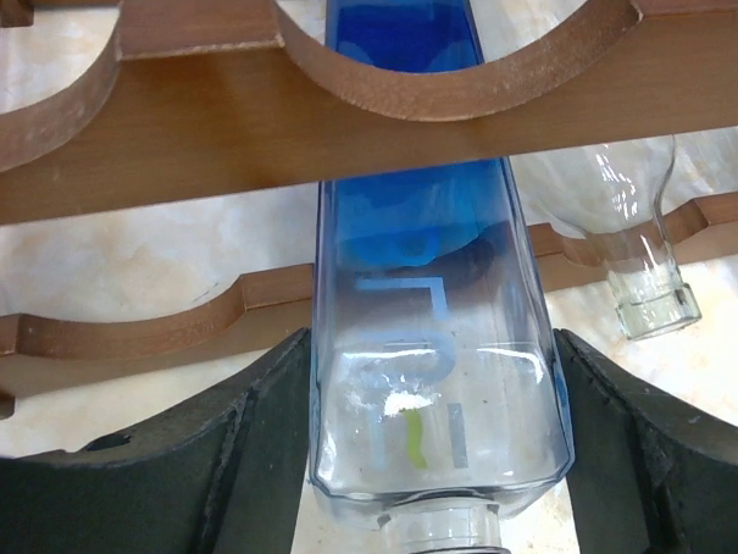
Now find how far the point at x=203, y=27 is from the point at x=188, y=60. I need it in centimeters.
0.7 centimeters
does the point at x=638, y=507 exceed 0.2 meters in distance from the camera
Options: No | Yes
No
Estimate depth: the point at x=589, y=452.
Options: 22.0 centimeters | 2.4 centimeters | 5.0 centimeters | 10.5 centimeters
10.5 centimeters
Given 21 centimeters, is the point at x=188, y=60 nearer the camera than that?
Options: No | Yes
Yes
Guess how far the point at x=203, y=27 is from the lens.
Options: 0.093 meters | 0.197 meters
0.093 meters
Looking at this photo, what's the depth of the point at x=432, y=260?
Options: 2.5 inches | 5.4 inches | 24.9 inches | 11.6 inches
5.4 inches
